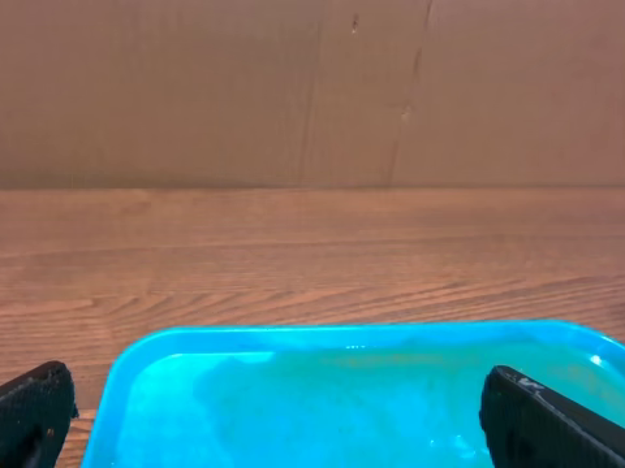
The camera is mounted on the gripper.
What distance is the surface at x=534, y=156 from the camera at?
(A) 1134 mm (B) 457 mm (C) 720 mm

C

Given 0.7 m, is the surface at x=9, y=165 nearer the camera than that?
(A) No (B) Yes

B

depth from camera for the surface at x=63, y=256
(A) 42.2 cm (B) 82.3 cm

A

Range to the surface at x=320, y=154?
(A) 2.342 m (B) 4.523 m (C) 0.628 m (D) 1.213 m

C

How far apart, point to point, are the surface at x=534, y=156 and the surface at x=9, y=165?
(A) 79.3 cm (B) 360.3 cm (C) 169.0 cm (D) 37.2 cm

A

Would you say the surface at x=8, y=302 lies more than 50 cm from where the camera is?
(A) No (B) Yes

A

